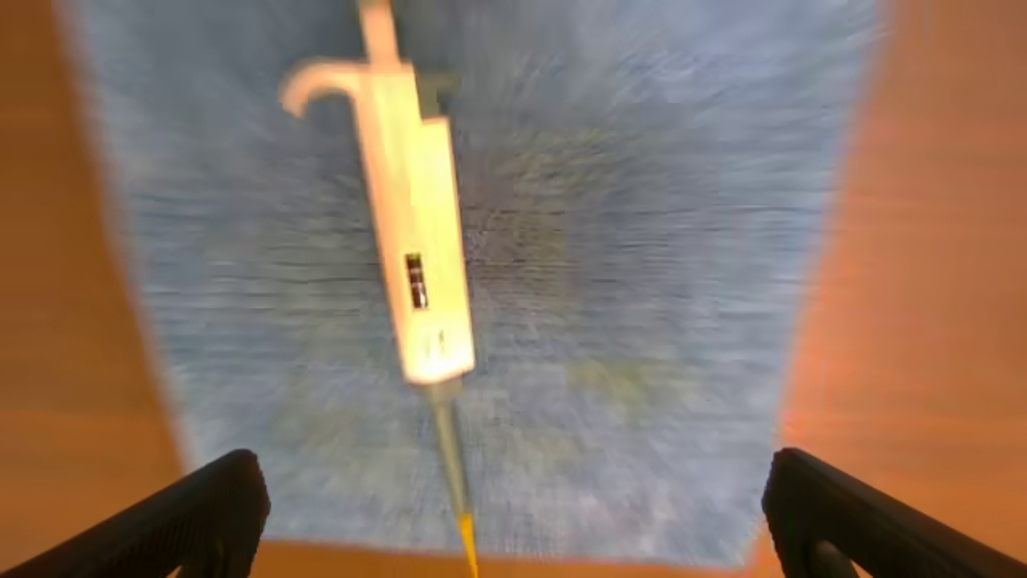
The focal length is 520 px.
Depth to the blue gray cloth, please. Roughly 20.8 centimeters.
